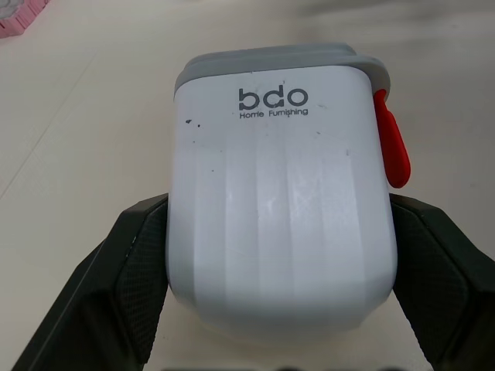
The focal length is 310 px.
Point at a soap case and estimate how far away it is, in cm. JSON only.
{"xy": [281, 201], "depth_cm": 7.4}
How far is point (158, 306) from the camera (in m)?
0.077
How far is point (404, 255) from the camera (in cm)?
7.9
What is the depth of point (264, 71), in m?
0.091
